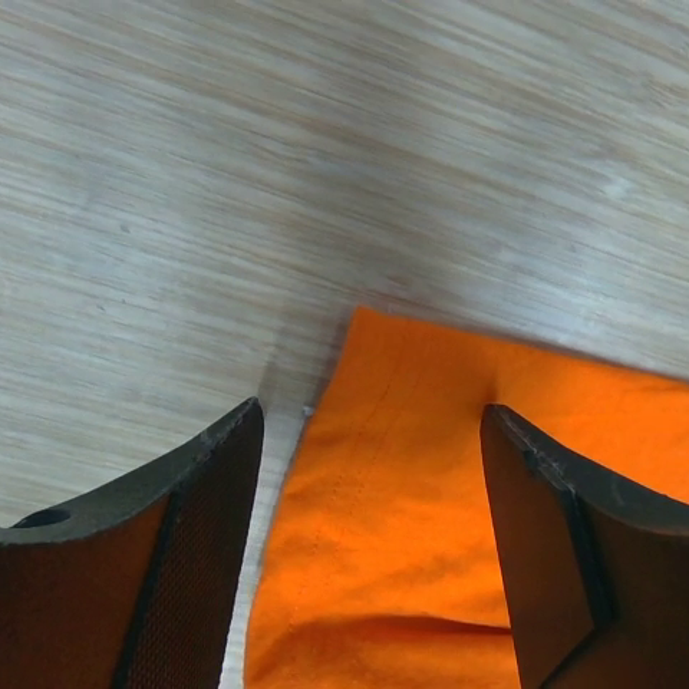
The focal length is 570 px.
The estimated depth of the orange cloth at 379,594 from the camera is 17.7 cm.
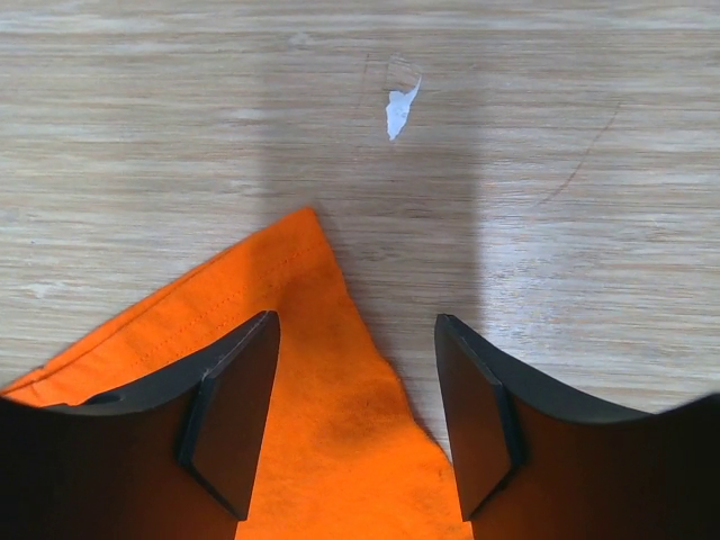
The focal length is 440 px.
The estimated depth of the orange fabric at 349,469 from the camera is 16.7 cm.
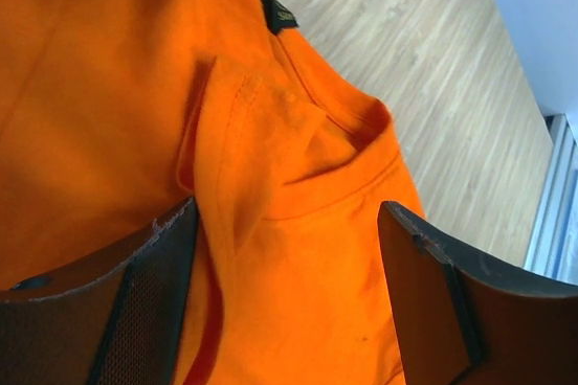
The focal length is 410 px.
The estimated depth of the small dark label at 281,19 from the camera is 17.7 cm.
